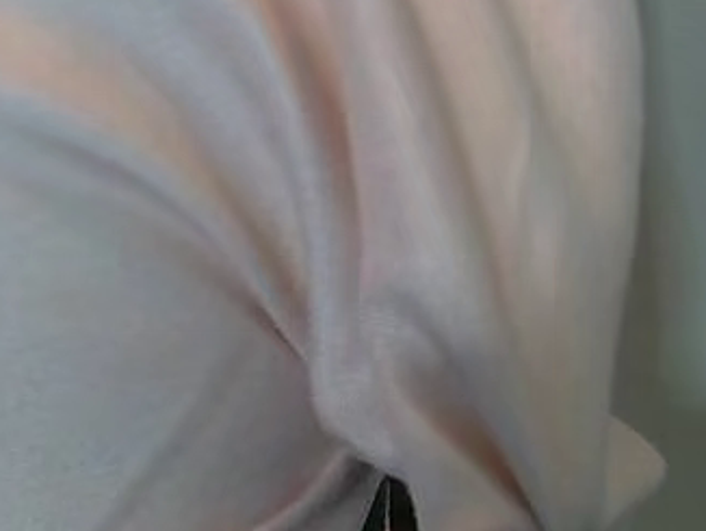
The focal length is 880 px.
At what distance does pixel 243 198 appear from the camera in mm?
94

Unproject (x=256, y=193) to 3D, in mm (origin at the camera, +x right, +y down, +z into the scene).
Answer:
(-10, -7, 93)

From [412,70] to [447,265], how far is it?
0.067ft

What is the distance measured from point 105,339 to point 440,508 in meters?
0.045

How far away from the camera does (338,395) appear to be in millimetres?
80

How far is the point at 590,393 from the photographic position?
0.076 metres

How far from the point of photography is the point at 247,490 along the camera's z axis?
9.9 centimetres

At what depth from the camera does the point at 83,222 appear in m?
0.100

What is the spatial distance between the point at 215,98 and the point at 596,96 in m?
0.039

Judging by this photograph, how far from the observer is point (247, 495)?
99 mm

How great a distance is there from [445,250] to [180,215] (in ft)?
0.114

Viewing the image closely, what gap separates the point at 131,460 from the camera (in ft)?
0.324

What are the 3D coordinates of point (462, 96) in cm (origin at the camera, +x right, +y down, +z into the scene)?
(1.0, -1.6, 8.4)

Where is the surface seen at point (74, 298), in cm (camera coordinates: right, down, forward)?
(-3.1, 0.4, 10.0)

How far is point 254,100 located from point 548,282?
0.117 ft

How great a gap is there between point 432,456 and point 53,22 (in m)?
0.064

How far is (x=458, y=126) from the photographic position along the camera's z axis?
0.271ft

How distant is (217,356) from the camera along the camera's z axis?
0.323ft
